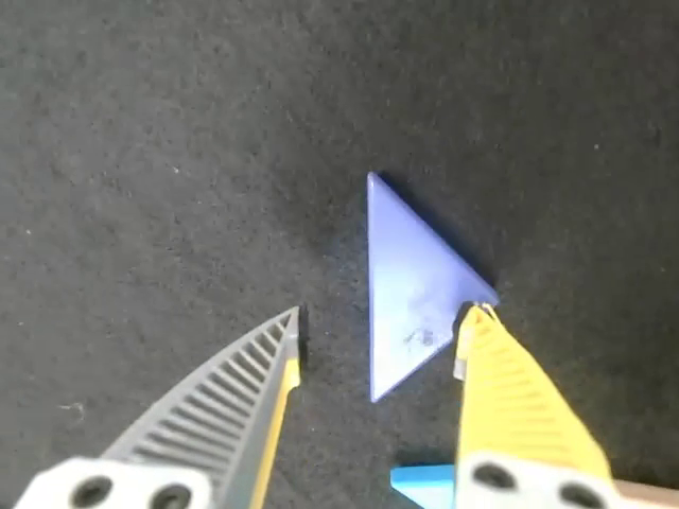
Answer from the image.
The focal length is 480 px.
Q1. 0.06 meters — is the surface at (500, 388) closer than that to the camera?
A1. No.

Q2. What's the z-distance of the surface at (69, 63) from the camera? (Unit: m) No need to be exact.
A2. 0.12

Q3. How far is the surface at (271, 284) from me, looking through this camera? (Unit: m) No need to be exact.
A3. 0.14

